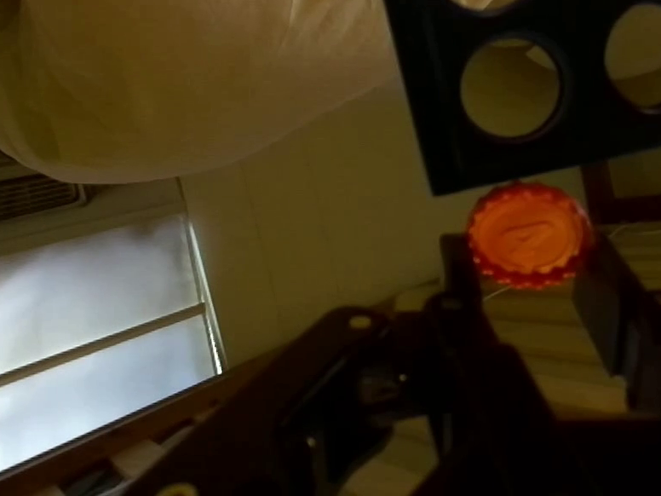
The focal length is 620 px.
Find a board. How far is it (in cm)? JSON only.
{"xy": [582, 75], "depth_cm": 14.7}
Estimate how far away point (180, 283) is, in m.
1.266
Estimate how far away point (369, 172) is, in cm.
157.4
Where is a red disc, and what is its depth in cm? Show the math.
Location: (530, 236)
Edges: (466, 233), (594, 238)
Apparent span = √((594 − 466)² + (238 − 233)²) = 128 px
True span ≈ 3.2 cm
Distance = focal length × true span / apparent span = 620 × 3.2 / 128 = 15.5 cm
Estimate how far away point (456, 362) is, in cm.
9.9
